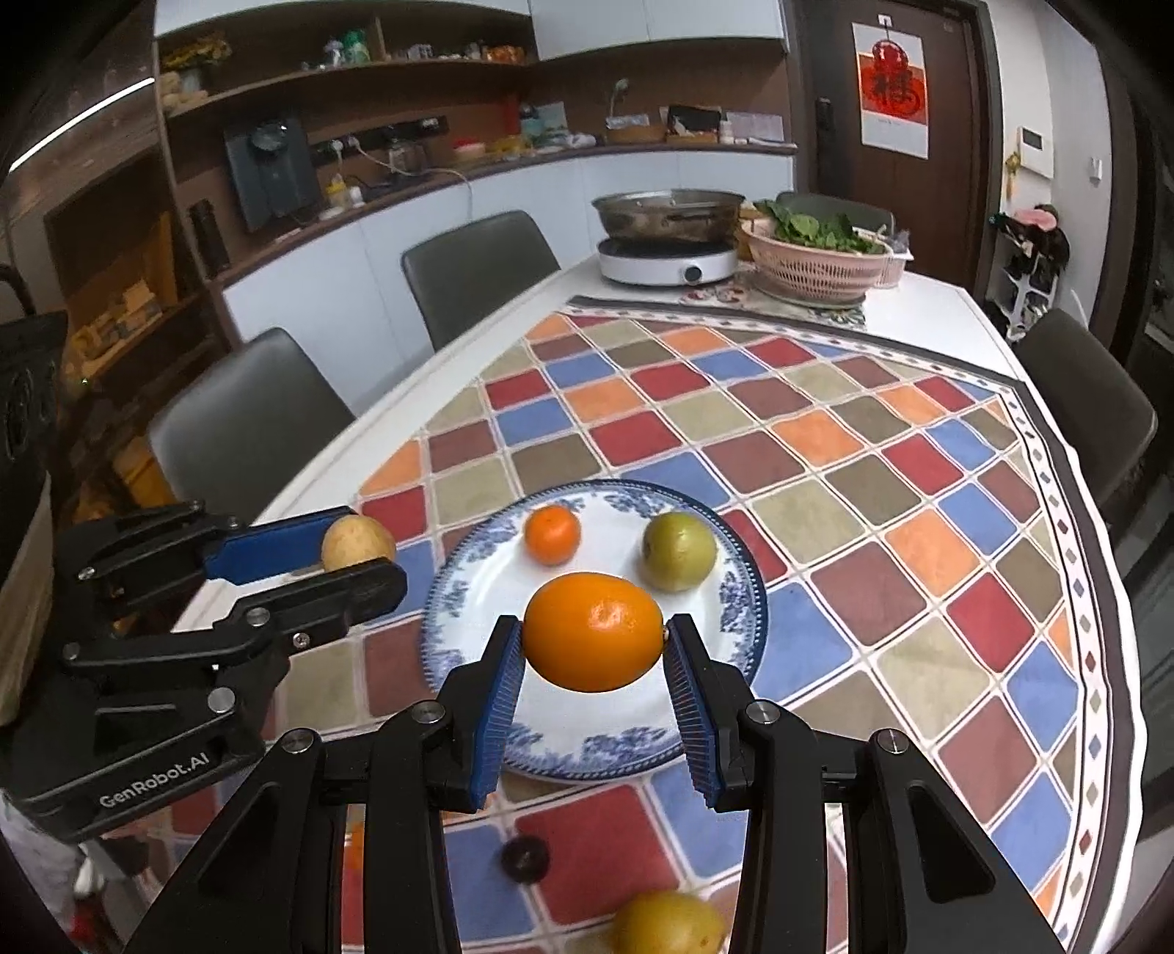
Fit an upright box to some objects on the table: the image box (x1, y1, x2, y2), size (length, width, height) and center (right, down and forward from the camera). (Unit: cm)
dark purple round fruit: [500, 835, 550, 884], [2.7, 2.2, 2.2], [-2.9, 18.5, 16.0] cm

